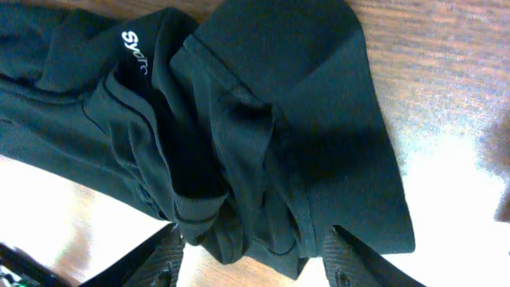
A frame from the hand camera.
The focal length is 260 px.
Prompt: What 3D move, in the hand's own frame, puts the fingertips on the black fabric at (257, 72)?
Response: 0.3 centimetres right, 4.5 centimetres up, 8.8 centimetres forward.

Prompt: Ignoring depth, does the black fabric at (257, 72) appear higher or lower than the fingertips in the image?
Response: Higher.

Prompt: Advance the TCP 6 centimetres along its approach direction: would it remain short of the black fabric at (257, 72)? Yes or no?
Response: Yes.

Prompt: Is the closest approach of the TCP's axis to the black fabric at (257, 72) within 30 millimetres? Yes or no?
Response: No.

